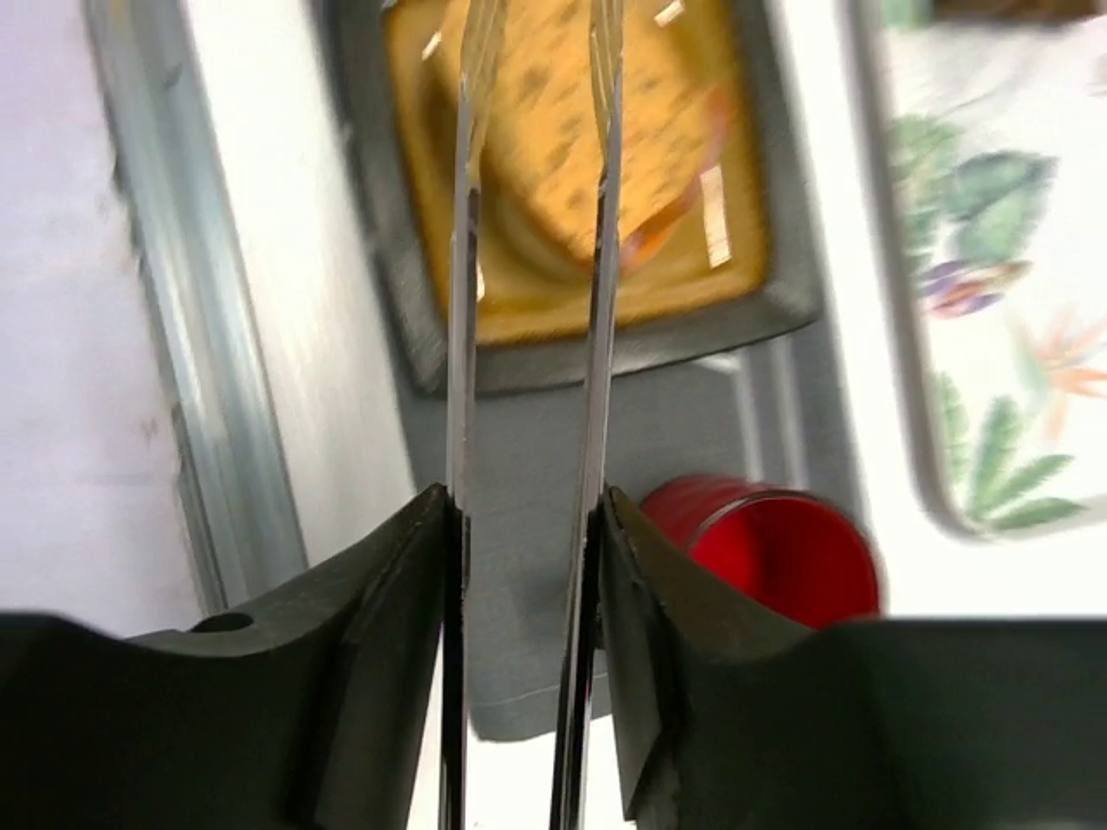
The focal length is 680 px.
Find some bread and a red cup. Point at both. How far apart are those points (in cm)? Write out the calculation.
Bread: pixel (685, 146), depth: about 32.0 cm
Red cup: pixel (779, 545), depth: about 31.7 cm
Gap across the image: about 19.4 cm
Depth gap = 32.0 - 31.7 = 0.3 cm
Straight-line distance = sqrt(gap across the image^2 + depth gap^2) = sqrt(19.4^2 + 0.3^2) = 19.4 cm
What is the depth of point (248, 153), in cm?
30.5
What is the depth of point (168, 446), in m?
0.299
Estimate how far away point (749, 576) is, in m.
0.332
